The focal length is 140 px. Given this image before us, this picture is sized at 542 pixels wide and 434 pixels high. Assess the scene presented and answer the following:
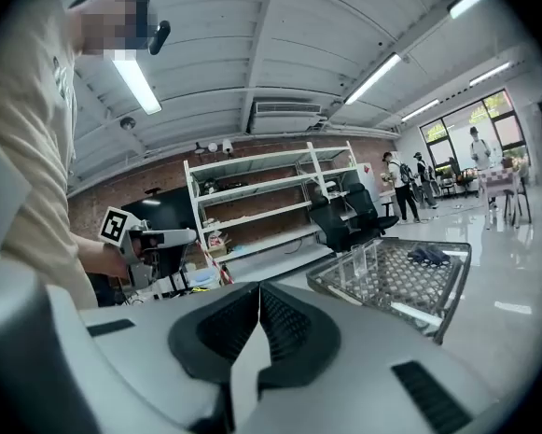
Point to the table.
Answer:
[431,299]

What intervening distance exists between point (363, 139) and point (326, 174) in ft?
8.61

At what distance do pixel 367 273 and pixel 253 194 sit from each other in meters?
2.18

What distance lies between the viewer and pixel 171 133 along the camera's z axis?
1.98 metres

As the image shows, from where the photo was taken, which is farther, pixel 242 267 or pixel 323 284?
pixel 242 267

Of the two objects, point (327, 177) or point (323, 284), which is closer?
point (323, 284)

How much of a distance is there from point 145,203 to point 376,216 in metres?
3.73

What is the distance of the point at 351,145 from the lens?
324.4 centimetres

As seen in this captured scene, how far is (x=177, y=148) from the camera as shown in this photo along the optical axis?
2045mm

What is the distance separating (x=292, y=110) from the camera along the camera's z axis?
203.8 centimetres

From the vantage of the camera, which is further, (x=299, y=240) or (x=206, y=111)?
(x=299, y=240)

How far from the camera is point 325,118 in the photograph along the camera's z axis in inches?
100.93

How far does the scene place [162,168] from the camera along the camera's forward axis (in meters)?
2.08

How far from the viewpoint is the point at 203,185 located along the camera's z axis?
1.81 m

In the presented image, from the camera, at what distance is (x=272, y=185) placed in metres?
2.11

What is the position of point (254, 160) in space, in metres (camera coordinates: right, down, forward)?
(-0.243, -0.837, 1.979)

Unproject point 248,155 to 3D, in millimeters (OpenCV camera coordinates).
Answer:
(-418, -1168, 2525)

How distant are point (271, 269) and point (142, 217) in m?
2.11
